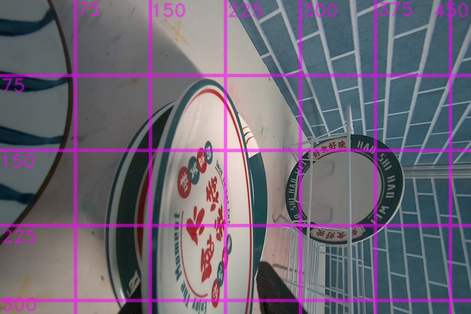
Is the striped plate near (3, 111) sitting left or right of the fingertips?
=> Looks like left.
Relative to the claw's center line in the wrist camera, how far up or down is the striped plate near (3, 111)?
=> I'd say 6.9cm up.
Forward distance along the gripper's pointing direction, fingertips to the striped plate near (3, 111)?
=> It's 3.0cm.
